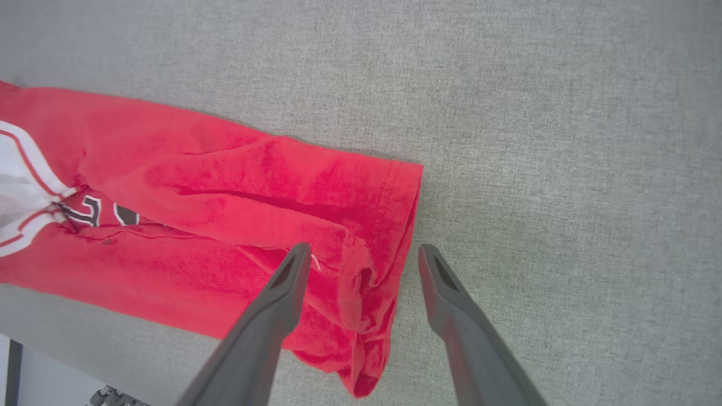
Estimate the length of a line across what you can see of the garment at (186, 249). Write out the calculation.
Real size ~ 14.1 cm
Edge pixels: (169, 325), (217, 118)
Size in pixels = sqrt((217 - 169)**2 + (325 - 118)**2) = 212 px
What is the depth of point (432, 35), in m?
0.164
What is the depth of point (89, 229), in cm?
20.4
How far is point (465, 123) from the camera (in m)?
0.156
